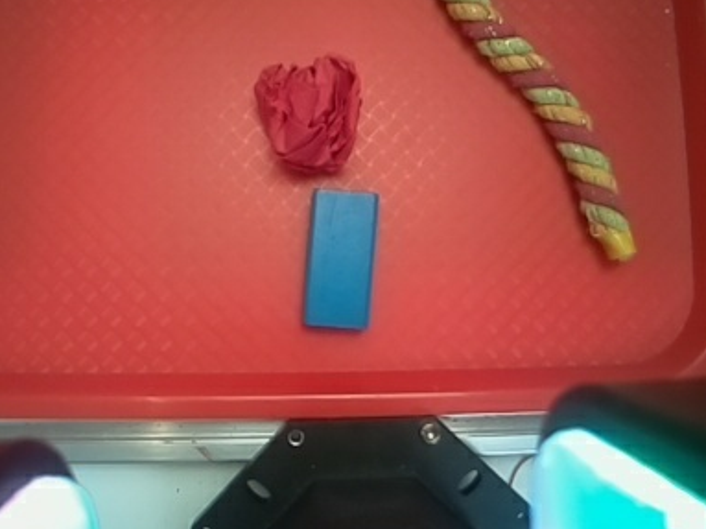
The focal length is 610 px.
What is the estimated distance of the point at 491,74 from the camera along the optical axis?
0.994 feet

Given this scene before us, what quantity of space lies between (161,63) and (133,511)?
0.712 ft

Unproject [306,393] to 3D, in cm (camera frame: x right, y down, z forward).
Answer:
(-2.1, 5.8, 27.3)

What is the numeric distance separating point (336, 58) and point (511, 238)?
120 mm

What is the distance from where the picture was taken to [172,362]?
285 mm

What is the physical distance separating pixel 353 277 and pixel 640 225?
0.477 ft

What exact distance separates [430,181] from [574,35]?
0.105 m

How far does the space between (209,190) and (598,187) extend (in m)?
0.187

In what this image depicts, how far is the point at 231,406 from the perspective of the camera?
0.270 m

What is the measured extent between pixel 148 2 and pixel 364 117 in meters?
0.122

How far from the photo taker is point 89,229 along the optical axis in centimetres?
28.5

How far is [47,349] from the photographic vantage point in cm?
28.1

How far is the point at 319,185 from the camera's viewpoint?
293mm

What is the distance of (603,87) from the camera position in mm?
305

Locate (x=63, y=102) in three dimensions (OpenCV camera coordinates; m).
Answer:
(-0.142, -0.080, 0.288)

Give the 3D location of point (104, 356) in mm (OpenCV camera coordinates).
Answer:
(-118, 44, 282)

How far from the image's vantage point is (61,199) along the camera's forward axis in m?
0.285

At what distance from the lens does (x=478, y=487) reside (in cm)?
26.7
